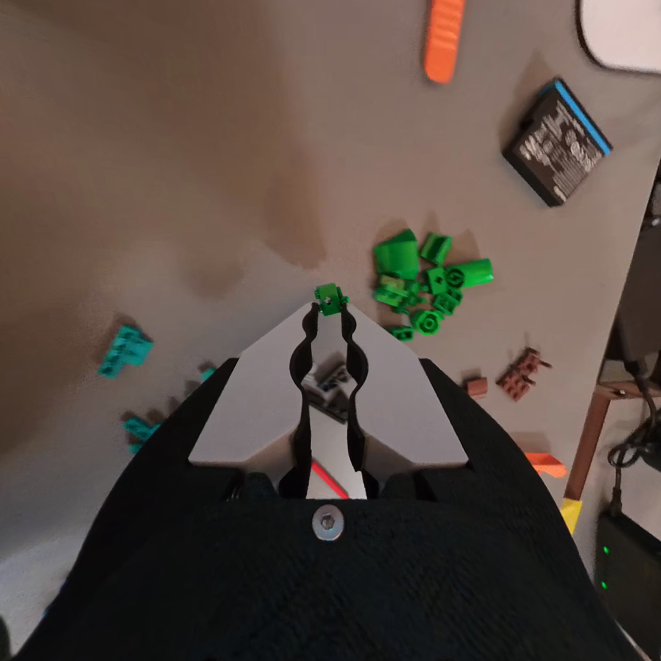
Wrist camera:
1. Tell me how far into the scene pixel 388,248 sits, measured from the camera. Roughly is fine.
Somewhere near 0.16m.
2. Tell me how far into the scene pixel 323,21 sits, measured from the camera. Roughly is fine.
Somewhere near 0.14m.
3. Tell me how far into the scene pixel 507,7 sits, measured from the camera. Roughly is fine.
Somewhere near 0.15m.
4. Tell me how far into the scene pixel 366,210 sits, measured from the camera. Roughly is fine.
Somewhere near 0.16m.
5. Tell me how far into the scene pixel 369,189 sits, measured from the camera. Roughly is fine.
Somewhere near 0.16m.
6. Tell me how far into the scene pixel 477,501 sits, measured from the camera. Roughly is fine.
Somewhere near 0.06m.
